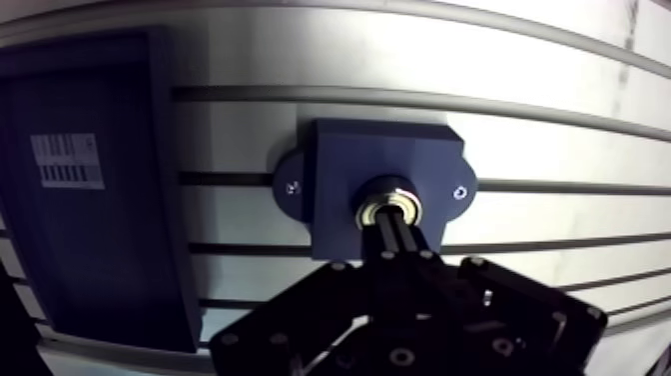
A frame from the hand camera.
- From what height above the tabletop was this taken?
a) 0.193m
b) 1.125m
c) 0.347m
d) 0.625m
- a
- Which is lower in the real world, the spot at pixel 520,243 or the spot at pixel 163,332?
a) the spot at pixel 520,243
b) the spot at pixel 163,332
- a
